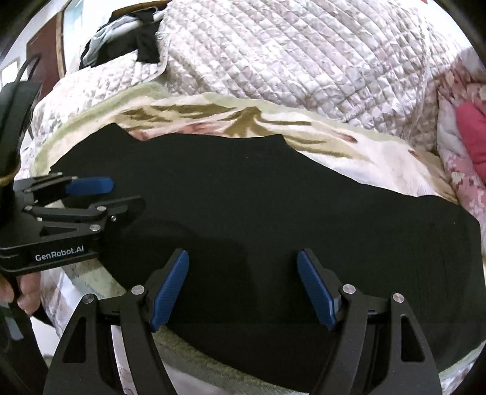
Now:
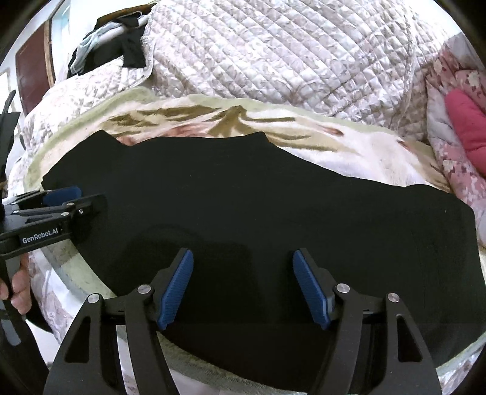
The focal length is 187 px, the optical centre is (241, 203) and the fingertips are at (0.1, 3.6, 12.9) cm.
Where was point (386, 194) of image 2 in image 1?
[397, 202]
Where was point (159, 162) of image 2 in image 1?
[175, 158]
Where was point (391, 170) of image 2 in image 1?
[402, 179]
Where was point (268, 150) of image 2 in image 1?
[286, 153]
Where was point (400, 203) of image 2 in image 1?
[410, 211]
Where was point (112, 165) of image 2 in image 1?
[124, 158]
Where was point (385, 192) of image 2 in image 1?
[396, 200]
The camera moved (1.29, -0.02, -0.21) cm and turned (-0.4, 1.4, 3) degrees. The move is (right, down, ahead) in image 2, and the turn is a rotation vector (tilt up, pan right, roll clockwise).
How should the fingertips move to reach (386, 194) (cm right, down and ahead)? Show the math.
Same point in image 1: (397, 202)
Lens distortion: too large to triangulate
Depth by eye ≈ 14.4 cm
Right of the camera ≈ 14.3 cm
Down from the camera ≈ -0.9 cm
From the fingertips = (right, down, depth) - fingertips = (14.3, -0.9, 14.4) - (0.1, 3.6, 12.9) = (14.2, -4.5, 1.5) cm
Between the fingers? no
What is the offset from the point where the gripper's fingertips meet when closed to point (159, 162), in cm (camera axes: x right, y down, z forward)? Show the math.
Same point in image 1: (175, 158)
Lens distortion: small
Without the rotation = (175, 158) rotated by (0.4, -1.4, -3) degrees = (167, 160)
Parallax in x = 167 - 159 = 8 px, too small to triangulate
Depth by eye ≈ 19.8 cm
Right of the camera ≈ -9.5 cm
Down from the camera ≈ -4.8 cm
From the fingertips = (right, down, depth) - fingertips = (-9.5, -4.8, 19.8) - (0.1, 3.6, 12.9) = (-9.6, -8.4, 6.9) cm
Between the fingers? no
